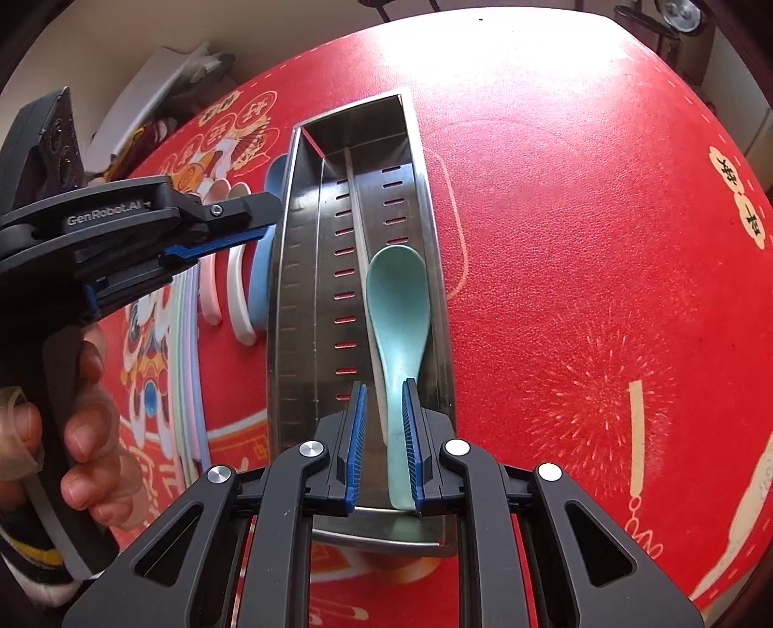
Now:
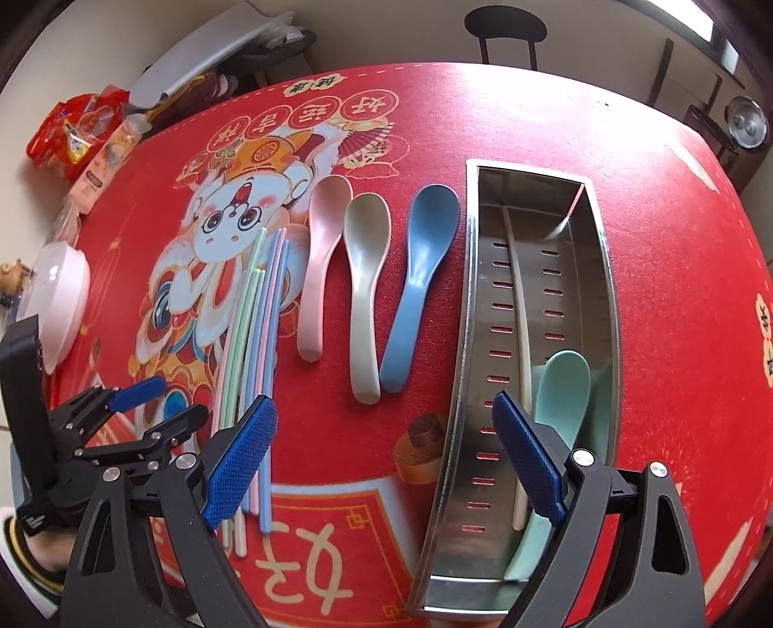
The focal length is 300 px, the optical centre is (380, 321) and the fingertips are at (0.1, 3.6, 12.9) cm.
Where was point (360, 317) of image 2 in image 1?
[231, 278]
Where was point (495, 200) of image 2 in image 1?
[338, 145]
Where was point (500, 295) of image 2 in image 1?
[342, 223]
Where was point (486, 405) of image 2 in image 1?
[335, 320]
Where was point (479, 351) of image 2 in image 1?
[325, 276]
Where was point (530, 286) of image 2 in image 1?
[370, 204]
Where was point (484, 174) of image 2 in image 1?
[321, 129]
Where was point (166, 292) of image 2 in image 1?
[136, 311]
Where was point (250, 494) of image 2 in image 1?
[193, 443]
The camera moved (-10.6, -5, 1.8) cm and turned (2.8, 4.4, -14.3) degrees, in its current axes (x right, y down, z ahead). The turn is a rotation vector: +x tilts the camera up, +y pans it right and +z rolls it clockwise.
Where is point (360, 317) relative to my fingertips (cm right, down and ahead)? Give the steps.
Match in image 1: (231, 278)
Lens distortion: too large to triangulate
Estimated depth ≈ 18.0 cm
Right of the camera = (x − centre x) × depth / focal length = (360 − 380) × 18.0 / 300 = -1.2 cm
Down from the camera = (y − centre y) × depth / focal length = (317 − 321) × 18.0 / 300 = -0.2 cm
From the fingertips = (right, down, depth) − fingertips = (-1.2, -0.2, 18.0) − (0.1, 3.6, 12.9) = (-1.3, -3.8, 5.1) cm
Would closing now pinch that exact spot? no
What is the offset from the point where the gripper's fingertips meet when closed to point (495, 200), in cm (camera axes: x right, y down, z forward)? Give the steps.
Match in image 1: (338, 145)
Lens distortion: too large to triangulate
Estimated depth ≈ 20.6 cm
Right of the camera ≈ 8.9 cm
Down from the camera ≈ -9.4 cm
From the fingertips = (right, down, depth) − fingertips = (8.9, -9.4, 20.6) − (0.1, 3.6, 12.9) = (8.8, -13.0, 7.7) cm
Would closing now pinch that exact spot? no
